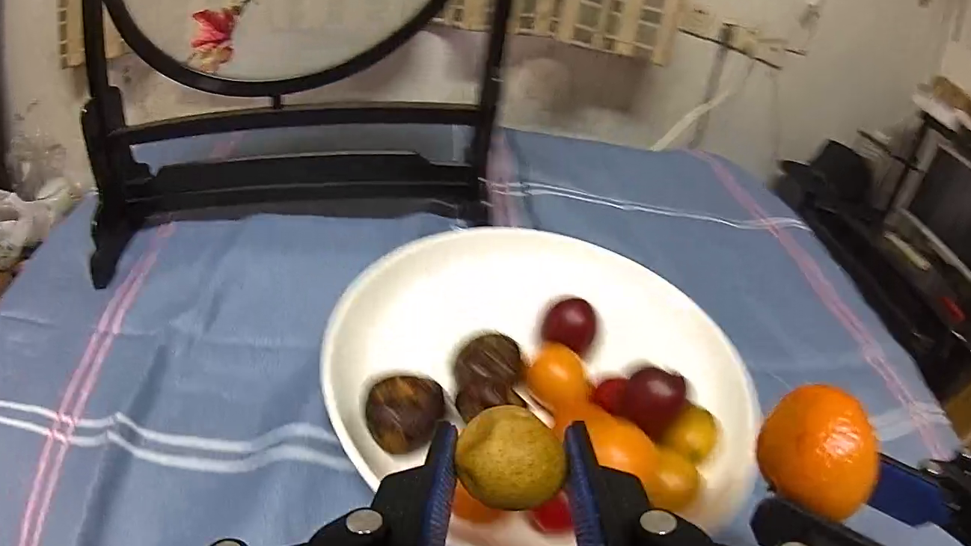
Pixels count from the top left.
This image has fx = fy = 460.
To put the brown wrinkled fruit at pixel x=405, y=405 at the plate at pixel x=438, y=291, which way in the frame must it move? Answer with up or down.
Up.

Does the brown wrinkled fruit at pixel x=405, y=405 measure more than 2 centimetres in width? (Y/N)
Y.

